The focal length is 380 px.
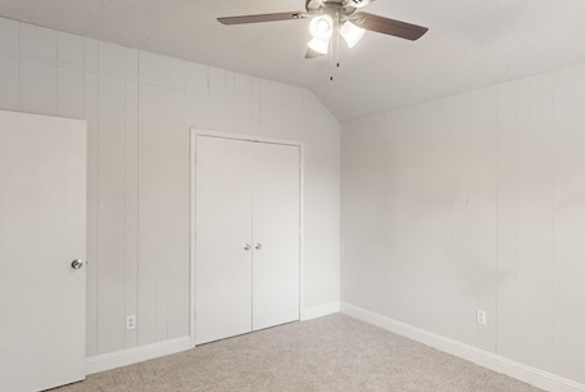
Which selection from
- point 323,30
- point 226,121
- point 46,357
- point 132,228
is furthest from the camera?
point 226,121

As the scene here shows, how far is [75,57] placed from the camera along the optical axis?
2919 mm

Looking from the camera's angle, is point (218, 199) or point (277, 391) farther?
point (218, 199)

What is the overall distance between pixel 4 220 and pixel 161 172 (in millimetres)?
1203

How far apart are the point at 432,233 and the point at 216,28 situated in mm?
2614

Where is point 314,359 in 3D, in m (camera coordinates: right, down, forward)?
(0.19, 1.40, 3.31)

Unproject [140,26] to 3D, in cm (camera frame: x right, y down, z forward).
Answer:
(-112, -125, 278)

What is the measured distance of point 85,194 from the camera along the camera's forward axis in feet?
9.43

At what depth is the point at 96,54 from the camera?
3.02m

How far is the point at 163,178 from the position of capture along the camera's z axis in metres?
3.36

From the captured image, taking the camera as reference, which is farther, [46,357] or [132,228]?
[132,228]

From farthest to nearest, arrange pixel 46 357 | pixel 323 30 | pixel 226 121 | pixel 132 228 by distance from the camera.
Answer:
pixel 226 121 > pixel 132 228 > pixel 46 357 > pixel 323 30

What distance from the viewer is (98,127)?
9.95 ft

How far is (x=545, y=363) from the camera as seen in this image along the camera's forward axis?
2934 millimetres

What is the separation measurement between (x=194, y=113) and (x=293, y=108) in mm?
1174

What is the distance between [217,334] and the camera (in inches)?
145

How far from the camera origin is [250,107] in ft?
12.9

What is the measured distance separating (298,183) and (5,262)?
276 cm

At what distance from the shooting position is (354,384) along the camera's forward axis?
9.45 feet

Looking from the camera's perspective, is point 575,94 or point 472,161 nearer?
point 575,94

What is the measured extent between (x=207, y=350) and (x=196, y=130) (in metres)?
2.02

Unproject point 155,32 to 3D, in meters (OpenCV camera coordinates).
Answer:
(-1.05, -1.25, 2.89)

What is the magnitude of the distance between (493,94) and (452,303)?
1848mm
